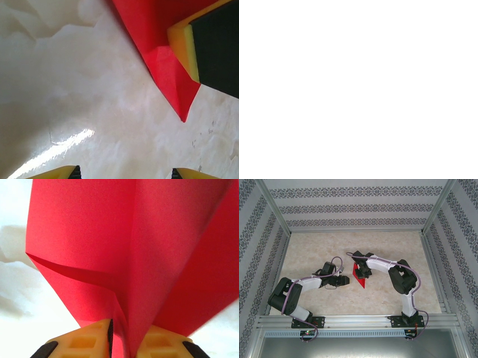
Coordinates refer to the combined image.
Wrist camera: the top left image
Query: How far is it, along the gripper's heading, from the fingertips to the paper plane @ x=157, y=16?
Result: 7.6 cm
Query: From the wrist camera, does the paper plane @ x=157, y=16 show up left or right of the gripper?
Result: right
